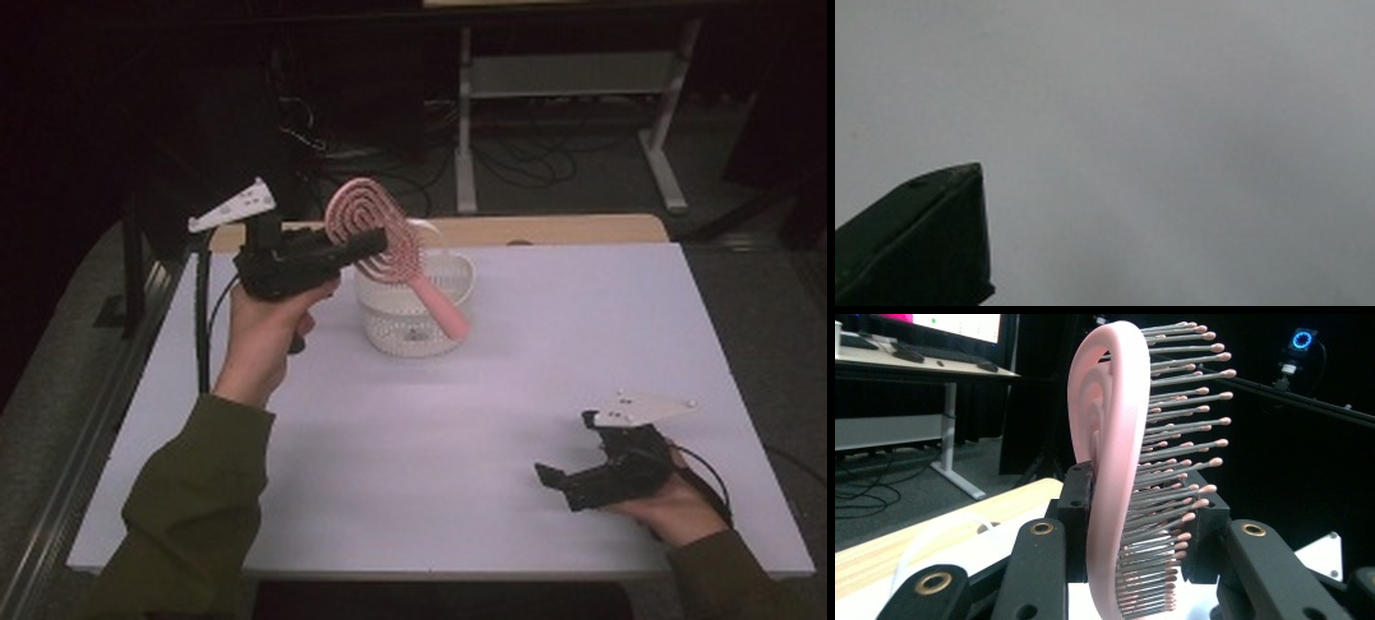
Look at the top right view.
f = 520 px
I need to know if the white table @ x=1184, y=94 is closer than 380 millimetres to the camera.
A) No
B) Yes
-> B) Yes
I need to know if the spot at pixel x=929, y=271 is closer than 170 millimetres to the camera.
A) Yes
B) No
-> A) Yes
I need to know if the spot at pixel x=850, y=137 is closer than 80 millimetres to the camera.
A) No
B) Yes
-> A) No
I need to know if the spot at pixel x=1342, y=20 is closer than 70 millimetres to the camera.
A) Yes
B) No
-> B) No
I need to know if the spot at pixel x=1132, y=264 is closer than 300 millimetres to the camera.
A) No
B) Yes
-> B) Yes
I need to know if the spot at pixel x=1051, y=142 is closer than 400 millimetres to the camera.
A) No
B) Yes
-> B) Yes
